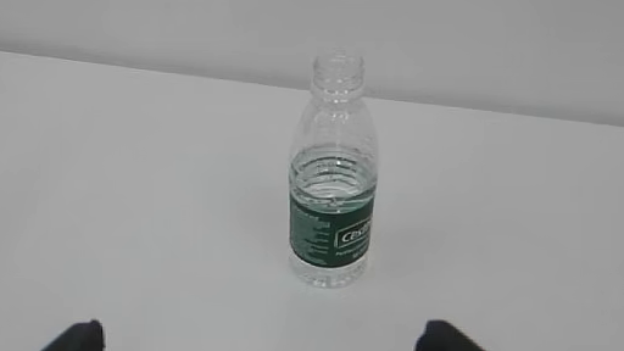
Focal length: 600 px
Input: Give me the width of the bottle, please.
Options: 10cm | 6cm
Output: 6cm
